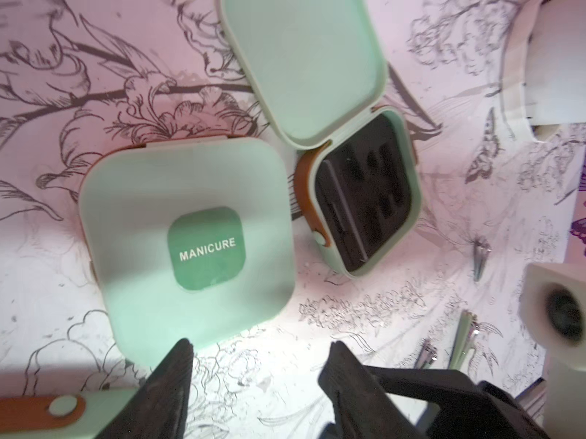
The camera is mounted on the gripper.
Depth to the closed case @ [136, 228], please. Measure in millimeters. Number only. 105
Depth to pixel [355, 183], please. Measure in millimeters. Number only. 199
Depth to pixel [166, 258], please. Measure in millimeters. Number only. 114
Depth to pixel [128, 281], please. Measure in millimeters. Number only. 106
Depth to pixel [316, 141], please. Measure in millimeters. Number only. 168
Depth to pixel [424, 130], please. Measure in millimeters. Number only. 255
